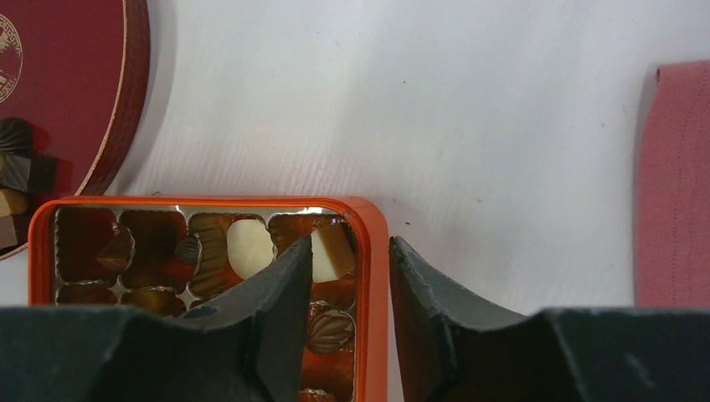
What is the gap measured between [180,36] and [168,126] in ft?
0.19

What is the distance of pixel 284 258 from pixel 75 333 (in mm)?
83

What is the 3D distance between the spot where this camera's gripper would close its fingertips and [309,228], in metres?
0.04

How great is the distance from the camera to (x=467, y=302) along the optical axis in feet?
0.26

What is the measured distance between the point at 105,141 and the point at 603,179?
27.4cm

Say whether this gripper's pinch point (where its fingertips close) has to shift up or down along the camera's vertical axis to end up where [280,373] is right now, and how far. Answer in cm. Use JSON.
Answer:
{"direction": "down", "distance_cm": 2.2}

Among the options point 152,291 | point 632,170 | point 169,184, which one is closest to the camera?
point 632,170

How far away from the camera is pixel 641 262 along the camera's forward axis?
0.561ft

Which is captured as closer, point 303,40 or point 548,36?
point 548,36

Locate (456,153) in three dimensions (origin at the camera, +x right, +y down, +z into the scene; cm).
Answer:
(5.5, -2.6, 19.2)

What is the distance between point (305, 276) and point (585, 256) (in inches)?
5.66

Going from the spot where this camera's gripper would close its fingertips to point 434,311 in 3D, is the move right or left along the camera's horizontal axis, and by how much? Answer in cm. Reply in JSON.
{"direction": "right", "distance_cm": 1.8}

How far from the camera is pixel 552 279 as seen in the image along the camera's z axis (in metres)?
0.18

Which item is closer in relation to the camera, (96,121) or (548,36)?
(548,36)

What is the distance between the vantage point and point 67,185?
0.825ft

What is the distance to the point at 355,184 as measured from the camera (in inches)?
8.10

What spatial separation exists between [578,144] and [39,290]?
29.0cm

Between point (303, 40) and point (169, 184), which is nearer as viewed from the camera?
point (303, 40)

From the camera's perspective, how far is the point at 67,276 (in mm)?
197

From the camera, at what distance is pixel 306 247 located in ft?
0.42

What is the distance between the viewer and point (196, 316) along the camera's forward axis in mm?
70

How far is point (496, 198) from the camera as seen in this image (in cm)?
18.8

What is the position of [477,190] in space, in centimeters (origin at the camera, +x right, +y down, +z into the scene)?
(6.5, -0.6, 19.0)

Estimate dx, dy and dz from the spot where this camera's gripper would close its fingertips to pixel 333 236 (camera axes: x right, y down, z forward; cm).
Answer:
(-0.8, 0.0, 3.3)

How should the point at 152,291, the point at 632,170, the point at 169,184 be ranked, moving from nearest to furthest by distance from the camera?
the point at 632,170 < the point at 152,291 < the point at 169,184

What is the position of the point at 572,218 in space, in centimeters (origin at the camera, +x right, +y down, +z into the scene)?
(10.9, 0.8, 17.9)
